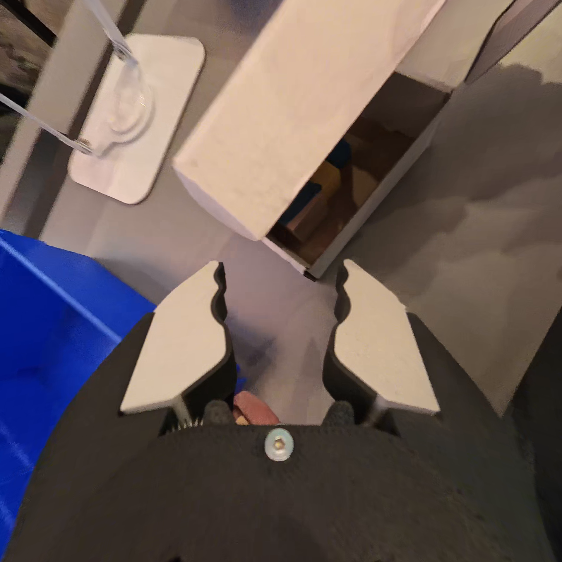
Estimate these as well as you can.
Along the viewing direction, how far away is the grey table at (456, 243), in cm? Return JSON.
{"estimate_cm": 19.0}
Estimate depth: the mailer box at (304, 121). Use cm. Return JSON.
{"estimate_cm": 10.0}
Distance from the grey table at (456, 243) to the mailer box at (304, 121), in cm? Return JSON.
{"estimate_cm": 16.3}
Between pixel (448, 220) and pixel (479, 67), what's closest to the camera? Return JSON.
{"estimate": "pixel (479, 67)"}
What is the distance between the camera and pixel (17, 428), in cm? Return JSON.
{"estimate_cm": 26.3}
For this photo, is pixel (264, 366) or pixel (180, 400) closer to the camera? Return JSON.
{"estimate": "pixel (180, 400)"}
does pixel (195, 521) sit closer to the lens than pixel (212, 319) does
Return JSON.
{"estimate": true}
